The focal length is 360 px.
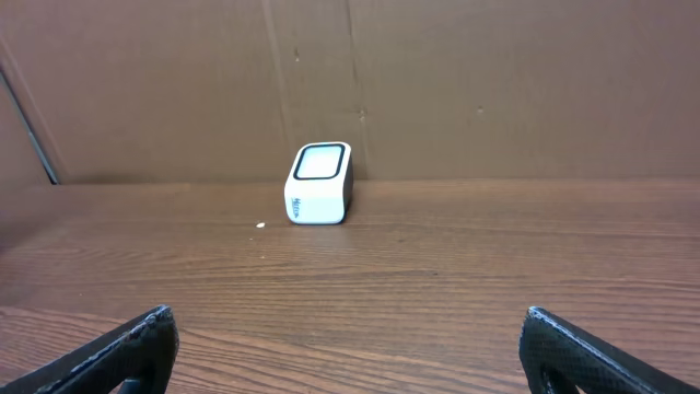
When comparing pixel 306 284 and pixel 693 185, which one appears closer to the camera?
pixel 306 284

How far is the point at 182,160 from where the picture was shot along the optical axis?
77.6 cm

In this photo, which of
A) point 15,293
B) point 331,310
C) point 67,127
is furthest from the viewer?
point 67,127

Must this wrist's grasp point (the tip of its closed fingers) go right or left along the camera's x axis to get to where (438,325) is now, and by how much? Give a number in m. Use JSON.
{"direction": "right", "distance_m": 0.085}

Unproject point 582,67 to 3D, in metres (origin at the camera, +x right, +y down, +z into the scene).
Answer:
(0.332, -0.181, 0.495)

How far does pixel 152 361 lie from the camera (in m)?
0.084

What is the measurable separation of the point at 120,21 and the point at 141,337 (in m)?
0.793

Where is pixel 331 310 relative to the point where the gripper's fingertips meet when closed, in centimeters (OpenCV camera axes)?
(-1.5, 8.3, 27.1)

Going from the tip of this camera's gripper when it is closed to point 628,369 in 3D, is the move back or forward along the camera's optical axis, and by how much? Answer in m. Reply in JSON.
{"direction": "back", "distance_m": 0.034}

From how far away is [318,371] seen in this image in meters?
0.301

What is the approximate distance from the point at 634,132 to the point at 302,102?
521 millimetres

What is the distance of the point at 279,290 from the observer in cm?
40.6

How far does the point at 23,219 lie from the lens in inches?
28.04

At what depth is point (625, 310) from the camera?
0.318 meters

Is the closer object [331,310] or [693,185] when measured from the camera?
[331,310]

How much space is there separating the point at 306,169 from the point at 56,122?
0.707 metres

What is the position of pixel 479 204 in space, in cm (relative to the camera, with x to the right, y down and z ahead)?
(19.8, 1.3, 52.9)

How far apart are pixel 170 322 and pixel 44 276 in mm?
562

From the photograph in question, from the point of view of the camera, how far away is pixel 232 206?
636 millimetres

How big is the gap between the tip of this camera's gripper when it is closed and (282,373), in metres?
0.247

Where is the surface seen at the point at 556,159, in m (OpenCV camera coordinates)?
(0.332, -0.058, 0.559)

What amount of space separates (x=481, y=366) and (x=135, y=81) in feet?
2.589

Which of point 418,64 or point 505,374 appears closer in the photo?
point 505,374

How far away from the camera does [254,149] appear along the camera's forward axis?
2.327 feet

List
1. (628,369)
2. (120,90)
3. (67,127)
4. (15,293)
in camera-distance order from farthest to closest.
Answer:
(67,127) → (120,90) → (15,293) → (628,369)

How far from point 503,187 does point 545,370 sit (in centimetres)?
52.8

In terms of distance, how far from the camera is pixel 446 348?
0.307 meters
